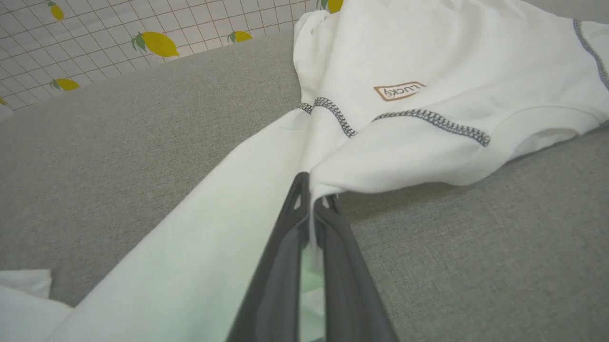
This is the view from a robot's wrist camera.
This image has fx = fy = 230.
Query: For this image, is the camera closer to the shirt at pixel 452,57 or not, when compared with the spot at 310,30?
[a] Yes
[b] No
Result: [a] Yes
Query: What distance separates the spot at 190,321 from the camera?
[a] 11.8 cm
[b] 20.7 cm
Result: [a] 11.8 cm
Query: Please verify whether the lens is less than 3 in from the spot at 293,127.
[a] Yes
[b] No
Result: [b] No
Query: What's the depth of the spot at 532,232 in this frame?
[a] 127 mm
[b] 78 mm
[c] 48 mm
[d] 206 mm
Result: [a] 127 mm
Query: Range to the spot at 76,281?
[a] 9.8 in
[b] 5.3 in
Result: [b] 5.3 in
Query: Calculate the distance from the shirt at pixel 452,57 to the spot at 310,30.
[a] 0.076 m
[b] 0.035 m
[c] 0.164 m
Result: [c] 0.164 m
